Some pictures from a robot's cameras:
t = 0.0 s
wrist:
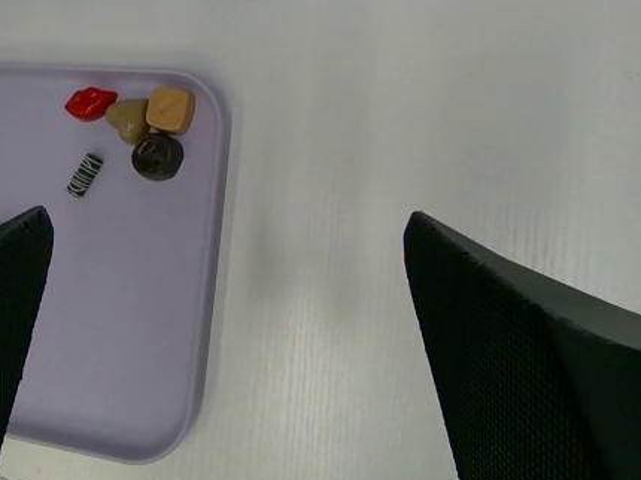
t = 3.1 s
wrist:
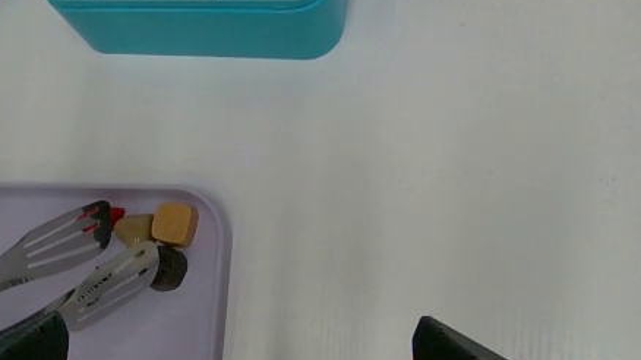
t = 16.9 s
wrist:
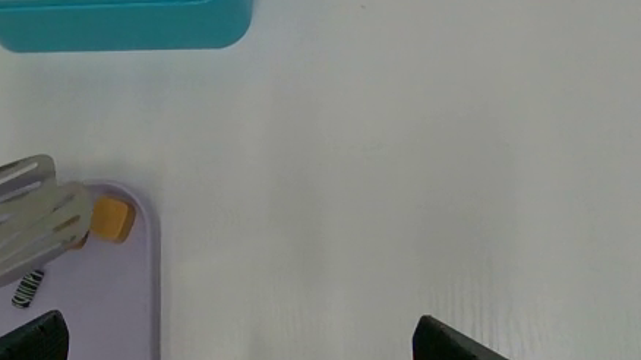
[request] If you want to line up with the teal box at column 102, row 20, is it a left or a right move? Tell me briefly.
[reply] Left!
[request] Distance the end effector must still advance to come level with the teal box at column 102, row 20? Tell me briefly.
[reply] 24.8 centimeters.
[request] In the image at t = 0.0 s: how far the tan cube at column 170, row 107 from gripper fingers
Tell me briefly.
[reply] About 19.5 centimeters from the tan cube at column 170, row 107.
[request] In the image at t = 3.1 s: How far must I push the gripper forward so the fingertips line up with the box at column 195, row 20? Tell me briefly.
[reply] 24.0 centimeters or so.
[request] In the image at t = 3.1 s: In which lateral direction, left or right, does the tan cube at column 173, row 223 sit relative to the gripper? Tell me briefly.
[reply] Left, no doubt.
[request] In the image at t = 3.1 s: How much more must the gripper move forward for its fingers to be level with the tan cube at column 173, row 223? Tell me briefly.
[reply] Around 15.8 centimeters forward.
